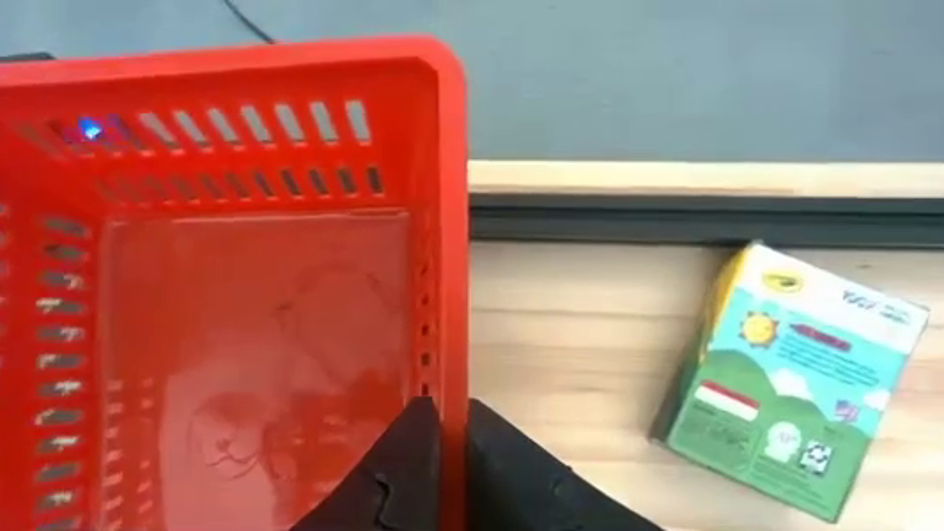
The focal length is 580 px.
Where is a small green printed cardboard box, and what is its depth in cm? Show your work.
Position in the image: (803, 346)
Opposite edges: (740, 480), (832, 275)
Apparent size = √((832 − 740)² + (480 − 275)²) = 225 px
Real size ≈ 9.4 cm
Depth = focal length × real size / apparent size = 580 × 9.4 / 225 = 24.2 cm
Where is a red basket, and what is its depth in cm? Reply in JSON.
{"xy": [158, 300], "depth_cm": 16.1}
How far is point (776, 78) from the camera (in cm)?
57.3
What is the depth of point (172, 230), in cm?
16.2
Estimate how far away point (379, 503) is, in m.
0.065
